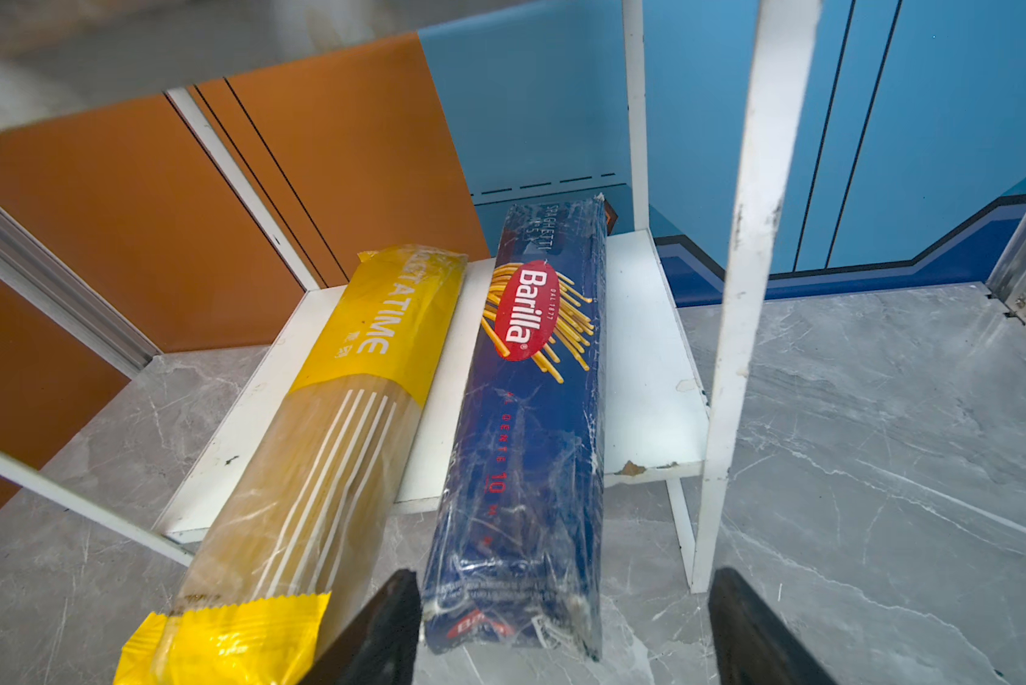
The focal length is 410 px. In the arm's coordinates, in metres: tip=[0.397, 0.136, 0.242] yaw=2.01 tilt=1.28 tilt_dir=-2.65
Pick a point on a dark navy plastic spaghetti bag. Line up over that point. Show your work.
Dark navy plastic spaghetti bag: pixel (513, 568)
Where the gripper would land: (590, 638)
Error right in the picture ≈ -0.021 m
Error up in the picture ≈ 0.016 m
Picture right, in the arm's axes = (cos(yaw), sin(yaw)) = (cos(2.01), sin(2.01)) = (-0.425, 0.905)
Picture up, in the arm's axes = (-sin(yaw), cos(yaw)) = (-0.905, -0.425)
Move = error right · picture right + error up · picture up = -0.021 · (-0.425, 0.905) + 0.016 · (-0.905, -0.425) = (-0.006, -0.026) m
Target = tip + move = (0.397, 0.136) + (-0.006, -0.026) = (0.391, 0.110) m
Length of the move = √((-0.006)² + (-0.026)²) = 0.027 m
Lined up to begin with (within 0.02 m)? 0.027 ≥ 0.02, so no
